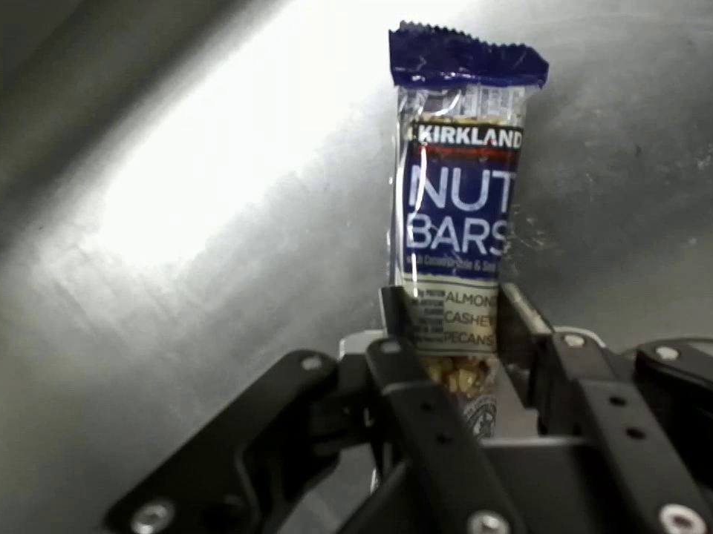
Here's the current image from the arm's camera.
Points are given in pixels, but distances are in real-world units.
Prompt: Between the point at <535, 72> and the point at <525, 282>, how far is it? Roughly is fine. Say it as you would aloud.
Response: Three inches.

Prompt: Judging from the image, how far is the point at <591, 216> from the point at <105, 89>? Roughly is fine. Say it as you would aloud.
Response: Eight inches.

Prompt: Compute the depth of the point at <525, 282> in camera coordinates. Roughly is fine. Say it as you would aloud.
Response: Eight inches.

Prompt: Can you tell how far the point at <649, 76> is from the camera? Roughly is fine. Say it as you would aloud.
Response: Eight inches.

